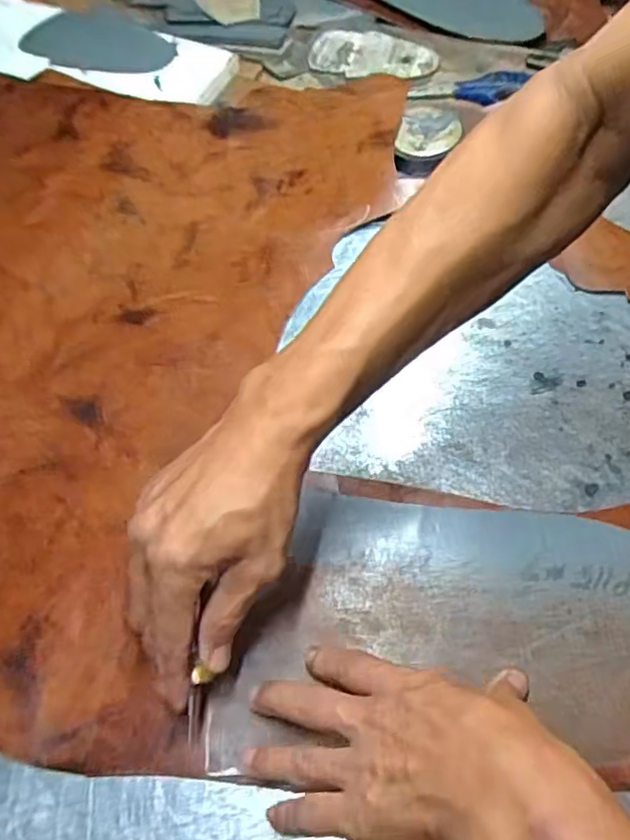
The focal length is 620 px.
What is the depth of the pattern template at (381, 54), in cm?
76.6
